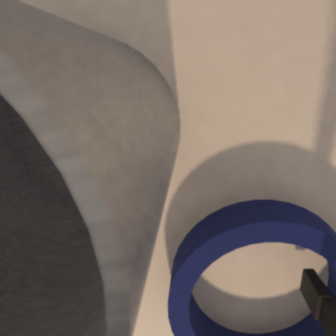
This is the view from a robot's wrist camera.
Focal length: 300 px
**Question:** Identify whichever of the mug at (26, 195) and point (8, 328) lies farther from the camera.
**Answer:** I think the mug at (26, 195).

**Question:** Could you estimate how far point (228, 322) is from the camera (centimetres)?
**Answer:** Somewhere near 17.7cm.

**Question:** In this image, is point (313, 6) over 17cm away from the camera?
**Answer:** no

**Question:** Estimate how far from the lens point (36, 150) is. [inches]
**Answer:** It's 5.9in away.

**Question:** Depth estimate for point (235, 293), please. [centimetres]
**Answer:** I'd estimate 17.0cm.

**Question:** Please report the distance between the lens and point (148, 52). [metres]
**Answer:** I'd say 0.136m.

